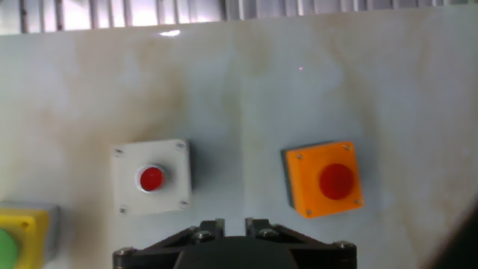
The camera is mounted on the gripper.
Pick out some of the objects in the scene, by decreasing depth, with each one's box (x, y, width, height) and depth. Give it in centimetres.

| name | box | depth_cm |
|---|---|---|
| orange push button box | [282, 141, 82, 77] | 38.6 |
| yellow push button box | [0, 202, 59, 67] | 33.5 |

